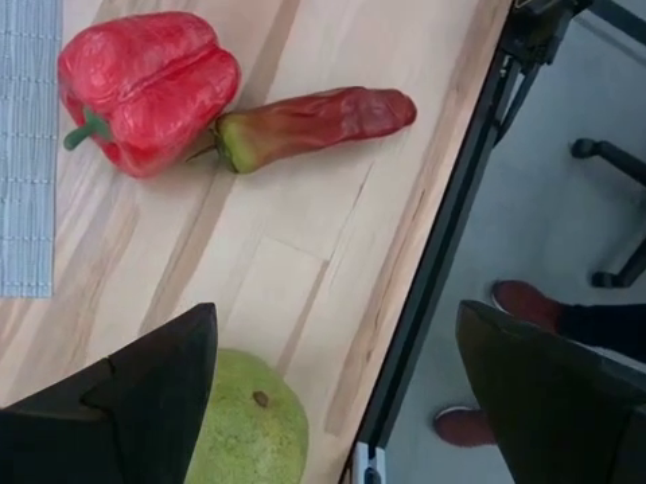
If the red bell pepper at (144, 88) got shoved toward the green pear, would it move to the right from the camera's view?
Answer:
Yes
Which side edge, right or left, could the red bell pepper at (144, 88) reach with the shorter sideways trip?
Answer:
Left
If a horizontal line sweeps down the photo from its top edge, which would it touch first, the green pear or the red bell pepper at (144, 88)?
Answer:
The red bell pepper
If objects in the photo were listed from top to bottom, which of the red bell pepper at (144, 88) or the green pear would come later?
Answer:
The green pear
